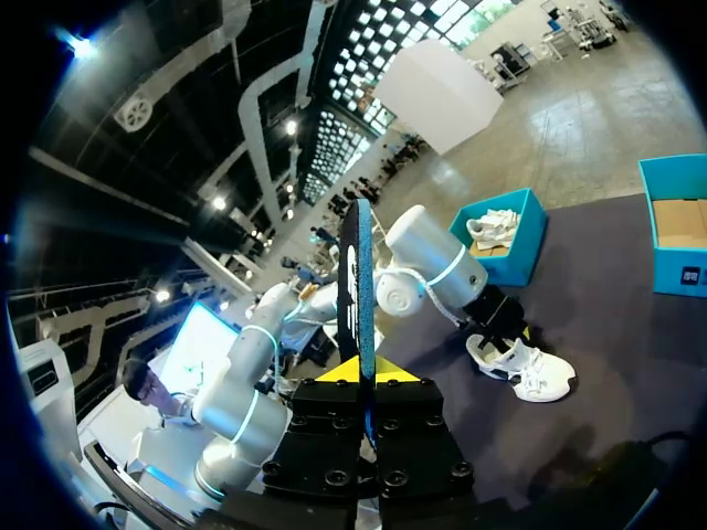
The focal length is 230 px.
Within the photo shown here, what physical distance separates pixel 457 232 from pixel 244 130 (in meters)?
6.410

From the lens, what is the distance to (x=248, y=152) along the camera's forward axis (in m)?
5.500

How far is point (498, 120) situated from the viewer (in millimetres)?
3840

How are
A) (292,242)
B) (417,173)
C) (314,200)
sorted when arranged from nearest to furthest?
(417,173) < (292,242) < (314,200)

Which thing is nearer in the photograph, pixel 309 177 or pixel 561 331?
pixel 561 331

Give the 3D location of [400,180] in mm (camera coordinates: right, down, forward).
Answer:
(996, -2891, 6934)

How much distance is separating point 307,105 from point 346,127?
5.115 ft

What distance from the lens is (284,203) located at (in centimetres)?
735.0

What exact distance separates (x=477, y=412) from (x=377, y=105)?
741.3 centimetres

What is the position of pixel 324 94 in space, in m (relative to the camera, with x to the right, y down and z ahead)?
(-1.500, -5.944, 6.029)

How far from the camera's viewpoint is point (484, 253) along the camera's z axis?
840 millimetres

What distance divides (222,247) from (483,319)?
322.65 inches

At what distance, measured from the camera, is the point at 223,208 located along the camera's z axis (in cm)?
608.8

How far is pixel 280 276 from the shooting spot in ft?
22.877

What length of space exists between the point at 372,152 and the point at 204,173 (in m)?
5.183

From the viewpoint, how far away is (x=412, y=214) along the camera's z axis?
37.2 cm

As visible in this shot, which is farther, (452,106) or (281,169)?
(281,169)

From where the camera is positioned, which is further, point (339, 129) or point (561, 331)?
point (339, 129)

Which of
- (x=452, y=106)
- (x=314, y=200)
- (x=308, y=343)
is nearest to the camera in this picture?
(x=308, y=343)

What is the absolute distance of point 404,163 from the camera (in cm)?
699.8

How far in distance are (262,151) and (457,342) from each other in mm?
7466

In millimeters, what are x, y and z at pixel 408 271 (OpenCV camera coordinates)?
(65, -1, 381)

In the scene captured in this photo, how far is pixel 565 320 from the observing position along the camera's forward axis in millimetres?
404
